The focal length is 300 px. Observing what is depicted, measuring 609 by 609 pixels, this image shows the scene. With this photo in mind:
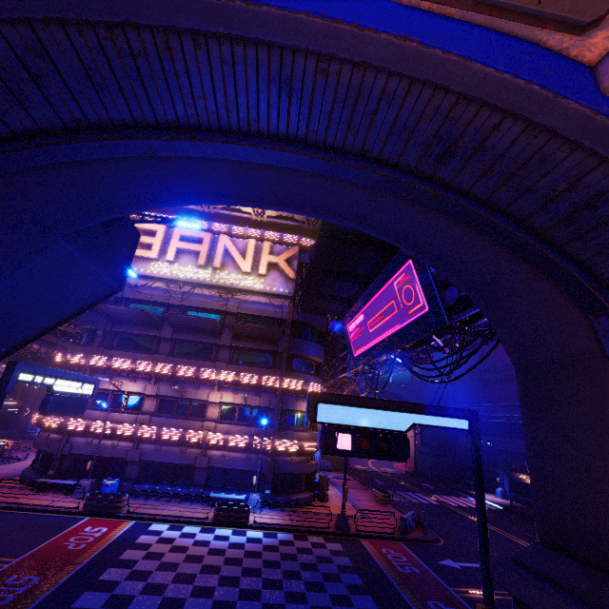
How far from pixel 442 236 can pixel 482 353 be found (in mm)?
49826

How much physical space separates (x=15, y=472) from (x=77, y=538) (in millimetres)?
15612

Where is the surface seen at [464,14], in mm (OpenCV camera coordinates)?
(2164, -3910, 4109)

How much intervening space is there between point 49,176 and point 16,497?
21854 millimetres

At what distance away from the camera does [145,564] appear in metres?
13.3

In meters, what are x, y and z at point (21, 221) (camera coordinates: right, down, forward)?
(-6.28, -1.85, 6.75)

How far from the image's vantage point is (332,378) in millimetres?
36531

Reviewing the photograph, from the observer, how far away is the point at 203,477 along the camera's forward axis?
76.0ft

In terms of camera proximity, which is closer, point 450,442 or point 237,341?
point 237,341

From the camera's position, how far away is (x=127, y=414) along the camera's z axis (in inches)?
928

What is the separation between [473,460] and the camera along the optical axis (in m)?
9.09

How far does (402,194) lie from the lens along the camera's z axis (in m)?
6.15

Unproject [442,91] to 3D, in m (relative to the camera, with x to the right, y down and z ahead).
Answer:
(2.06, -3.17, 4.54)

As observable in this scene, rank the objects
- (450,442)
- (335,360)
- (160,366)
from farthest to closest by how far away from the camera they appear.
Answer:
(450,442) → (335,360) → (160,366)

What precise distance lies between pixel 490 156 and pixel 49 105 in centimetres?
724

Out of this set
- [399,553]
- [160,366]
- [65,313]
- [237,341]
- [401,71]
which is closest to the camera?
[401,71]

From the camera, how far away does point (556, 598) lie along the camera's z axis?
5492 millimetres

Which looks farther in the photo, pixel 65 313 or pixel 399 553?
pixel 399 553

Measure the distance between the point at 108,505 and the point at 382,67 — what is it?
2435 centimetres

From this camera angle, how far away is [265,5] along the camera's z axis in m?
3.74

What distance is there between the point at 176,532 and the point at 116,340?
15.8 m

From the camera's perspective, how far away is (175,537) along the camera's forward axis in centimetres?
1639

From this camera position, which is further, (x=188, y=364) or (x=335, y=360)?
(x=335, y=360)
